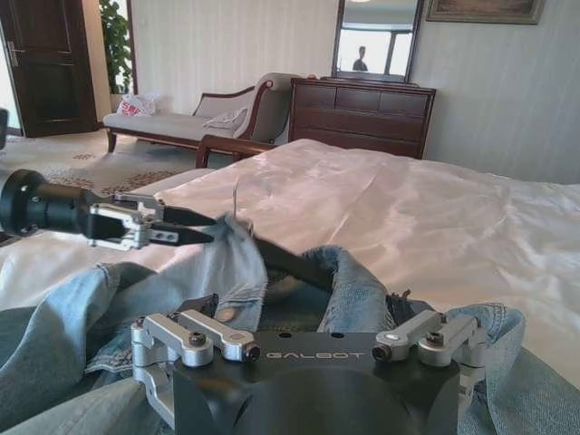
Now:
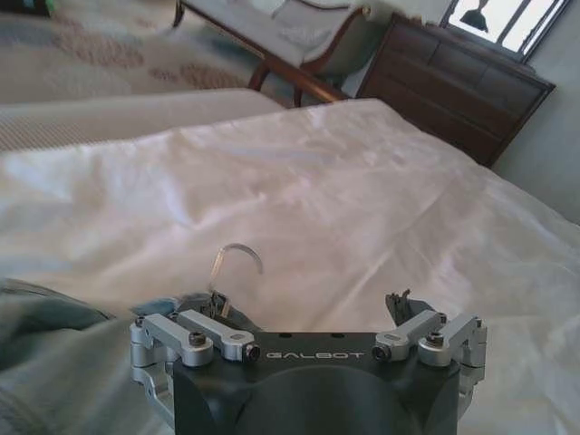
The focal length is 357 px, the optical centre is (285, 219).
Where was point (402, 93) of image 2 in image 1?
[324, 136]
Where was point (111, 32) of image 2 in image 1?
[56, 172]
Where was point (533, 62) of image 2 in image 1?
[413, 79]
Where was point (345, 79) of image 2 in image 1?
[274, 141]
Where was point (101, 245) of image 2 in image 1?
[144, 260]
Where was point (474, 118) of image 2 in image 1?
[388, 134]
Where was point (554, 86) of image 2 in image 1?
[435, 90]
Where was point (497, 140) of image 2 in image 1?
[414, 145]
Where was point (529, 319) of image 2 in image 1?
[466, 226]
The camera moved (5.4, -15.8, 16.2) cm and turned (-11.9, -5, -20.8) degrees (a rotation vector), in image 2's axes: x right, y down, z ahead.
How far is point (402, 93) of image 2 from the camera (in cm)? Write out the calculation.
In image 1: (324, 136)
Lens distortion: small
With the camera's turn undone = (324, 136) rotated by (11.9, 5, 20.8) degrees = (403, 80)
Disparity in y = 80 - 93 = -13 px
Pixels from centre = 80 - 219 = -139 px
Depth = (focal length × move down - pixels from centre × move ahead) / disparity = (357 × (-15.8) - (-139) × 16.2) / (-13) = (-5640.6 - (-2251.8)) / (-13) = -3388.8 / (-13) = 260.7 cm
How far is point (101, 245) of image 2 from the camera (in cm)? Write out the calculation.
In image 1: (144, 260)
Lens distortion: small
With the camera's turn undone = (144, 260) rotated by (11.9, 5, 20.8) degrees = (185, 141)
Disparity in y = 141 - 245 = -104 px
Pixels from centre = 141 - 219 = -78 px
Depth = (focal length × move down - pixels from centre × move ahead) / disparity = (357 × (-15.8) - (-78) × 16.2) / (-104) = (-5640.6 - (-1263.6)) / (-104) = -4377 / (-104) = 42.1 cm
